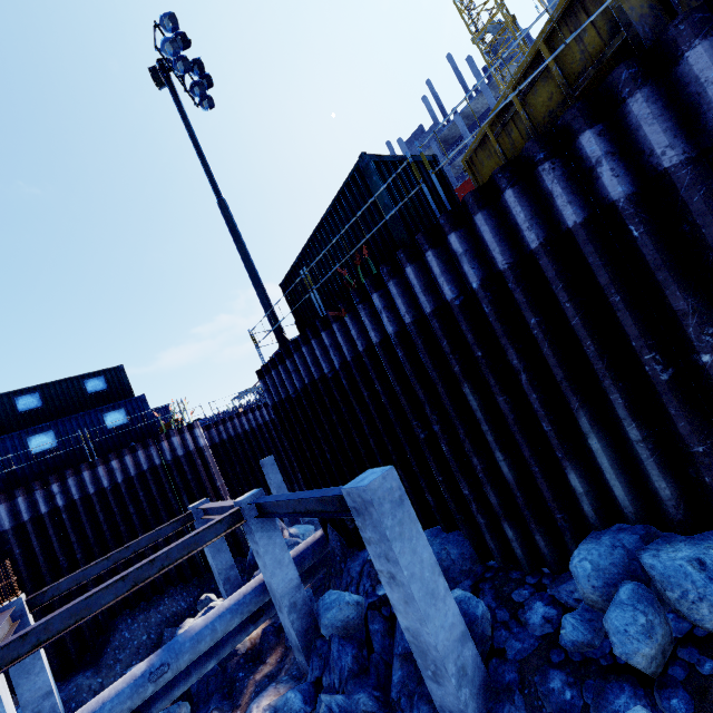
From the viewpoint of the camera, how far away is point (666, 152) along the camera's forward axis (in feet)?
12.2

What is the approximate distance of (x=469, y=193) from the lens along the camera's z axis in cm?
527

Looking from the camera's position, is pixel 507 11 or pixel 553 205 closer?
pixel 553 205

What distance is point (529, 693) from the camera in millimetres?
4578

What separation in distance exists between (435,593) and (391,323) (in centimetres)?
446

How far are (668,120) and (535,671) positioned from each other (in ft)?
22.1

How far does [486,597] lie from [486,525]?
3.74 feet

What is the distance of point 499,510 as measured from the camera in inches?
249

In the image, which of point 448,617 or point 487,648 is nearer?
point 448,617

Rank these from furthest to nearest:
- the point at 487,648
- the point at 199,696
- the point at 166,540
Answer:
the point at 166,540, the point at 199,696, the point at 487,648

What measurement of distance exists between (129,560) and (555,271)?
1799 centimetres

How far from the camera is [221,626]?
911 centimetres

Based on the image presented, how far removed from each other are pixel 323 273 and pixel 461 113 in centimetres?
4513

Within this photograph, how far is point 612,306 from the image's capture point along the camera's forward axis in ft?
14.5

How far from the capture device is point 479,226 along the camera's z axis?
17.4 ft

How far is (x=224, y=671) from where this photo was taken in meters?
10.4

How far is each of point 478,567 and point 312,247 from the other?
8.77m

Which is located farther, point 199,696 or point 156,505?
point 156,505

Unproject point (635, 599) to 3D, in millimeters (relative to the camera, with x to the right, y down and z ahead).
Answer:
(3260, 2843, 4164)

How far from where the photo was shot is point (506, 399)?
573 centimetres

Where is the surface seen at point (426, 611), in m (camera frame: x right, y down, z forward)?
(0.92, 3.38, 4.73)

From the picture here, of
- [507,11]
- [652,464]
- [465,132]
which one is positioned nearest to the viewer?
[652,464]

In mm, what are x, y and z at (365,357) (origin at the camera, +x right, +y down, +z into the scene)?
(206, 12, 7750)
